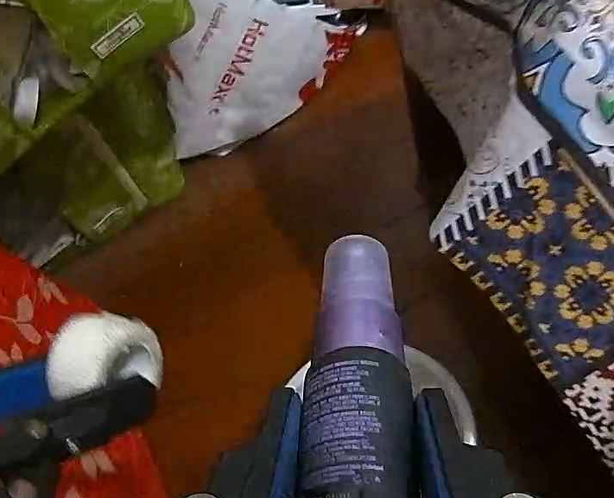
Which of the dark spray bottle at (357,439) and the point at (572,109) is at the front, depth-wise?
a) the point at (572,109)
b) the dark spray bottle at (357,439)
b
The point at (27,321) vs the tape roll at (103,362): is the first one farther from the camera?
a) No
b) Yes
b
depth from camera for the point at (468,465)
a) 4.3 centimetres
b) 17.9 centimetres
c) 36.7 centimetres
d) 8.7 centimetres
d
Estimate the camera's range to the point at (423,4).
a) 9.4 centimetres
b) 18.6 centimetres
c) 4.8 centimetres
d) 36.7 centimetres
d
What's the as-the-crow-flies distance from the tape roll at (103,362) to the dark spray bottle at (357,439)?
a) 9.9 centimetres
b) 19.7 centimetres
a
